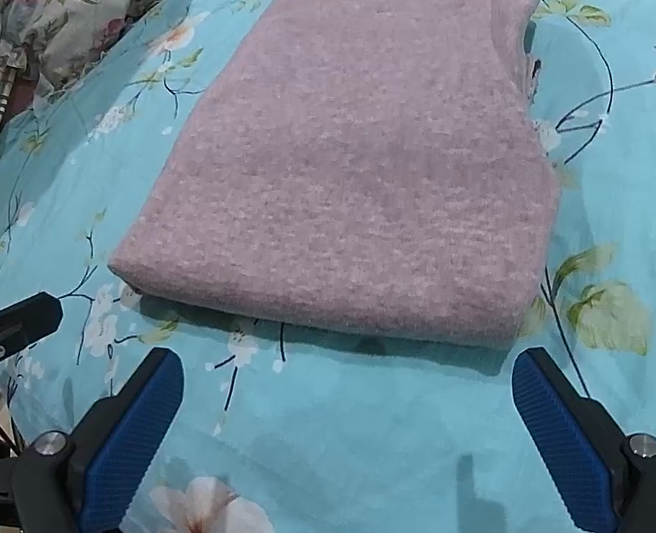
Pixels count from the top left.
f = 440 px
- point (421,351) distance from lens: 19.7 cm
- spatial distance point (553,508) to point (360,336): 11.7 cm
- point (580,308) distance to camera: 18.3 cm
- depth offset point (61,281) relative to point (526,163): 14.1 cm
